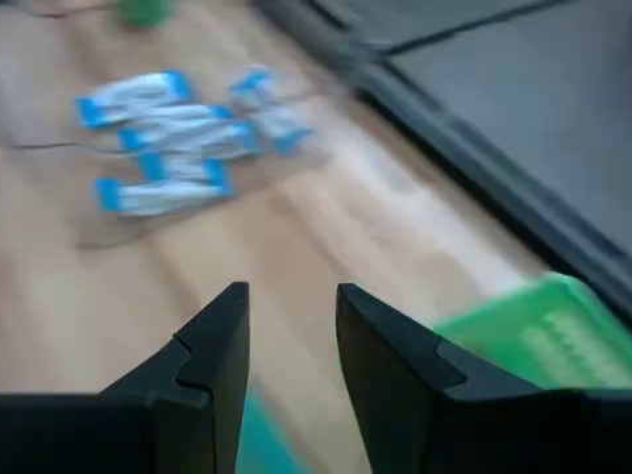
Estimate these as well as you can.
[request] can u tell if the green basket at column 547, row 333 is left or right of gripper
Format: JSON
[reply] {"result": "right"}
[request] remaining TCP advance to the green basket at column 547, row 333 (millimetres)? Format: JSON
[reply] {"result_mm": 115}
